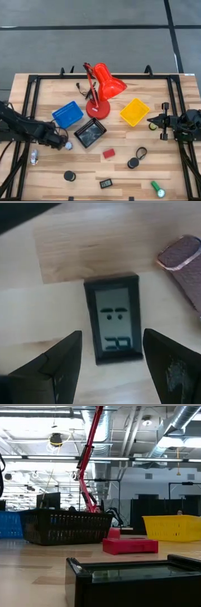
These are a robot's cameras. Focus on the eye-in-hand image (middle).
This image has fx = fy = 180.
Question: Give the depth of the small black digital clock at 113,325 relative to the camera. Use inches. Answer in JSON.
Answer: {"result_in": 5}

